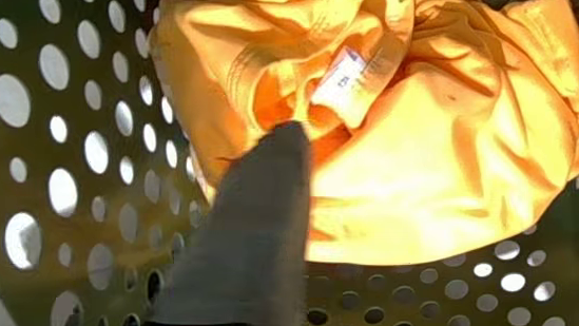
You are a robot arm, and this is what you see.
the spot at pixel column 562, row 115 camera depth = 31.4 centimetres
nearer to lens (the spot at pixel column 232, row 31 / the spot at pixel column 374, row 244) = The spot at pixel column 232, row 31
distance the spot at pixel column 369, row 153 to the spot at pixel column 538, row 109 = 8.4 centimetres
